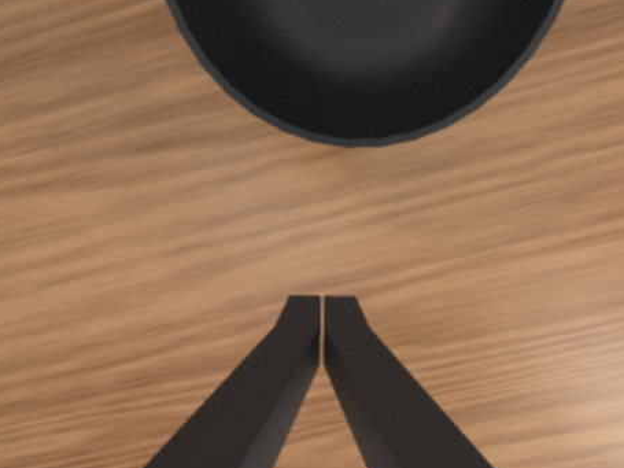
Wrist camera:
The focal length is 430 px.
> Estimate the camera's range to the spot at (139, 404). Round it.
0.25 m
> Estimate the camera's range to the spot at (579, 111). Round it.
0.19 m
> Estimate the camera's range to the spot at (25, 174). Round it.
0.21 m
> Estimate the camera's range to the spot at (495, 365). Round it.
0.23 m
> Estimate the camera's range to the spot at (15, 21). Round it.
0.19 m
